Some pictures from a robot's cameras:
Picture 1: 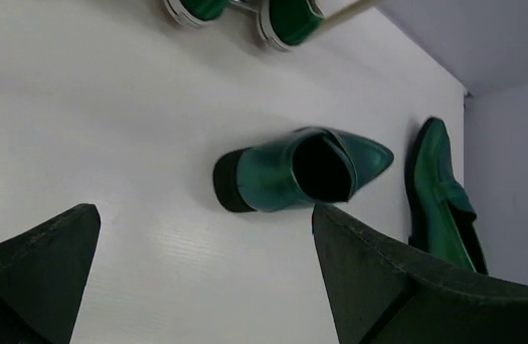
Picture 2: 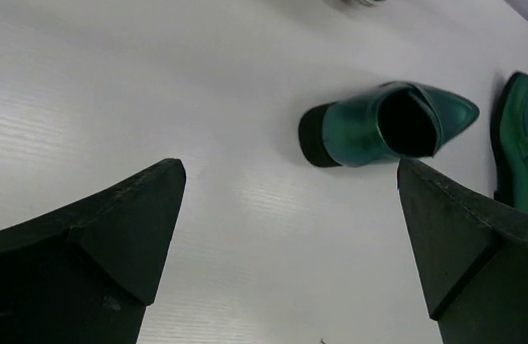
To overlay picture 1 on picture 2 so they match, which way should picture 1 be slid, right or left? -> right
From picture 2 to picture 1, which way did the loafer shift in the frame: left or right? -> left
